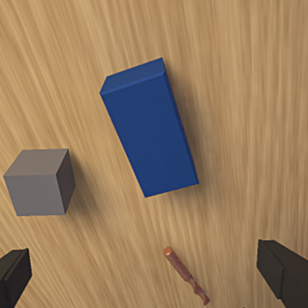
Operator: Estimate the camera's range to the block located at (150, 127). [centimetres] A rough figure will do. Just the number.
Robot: 13
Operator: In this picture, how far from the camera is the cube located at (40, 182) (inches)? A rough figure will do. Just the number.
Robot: 5
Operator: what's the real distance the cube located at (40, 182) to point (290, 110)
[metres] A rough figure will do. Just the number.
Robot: 0.13
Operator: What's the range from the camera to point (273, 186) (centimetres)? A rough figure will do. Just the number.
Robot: 17
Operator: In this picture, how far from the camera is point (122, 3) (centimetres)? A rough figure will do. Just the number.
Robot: 12
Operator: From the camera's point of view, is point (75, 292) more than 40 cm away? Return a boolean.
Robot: false
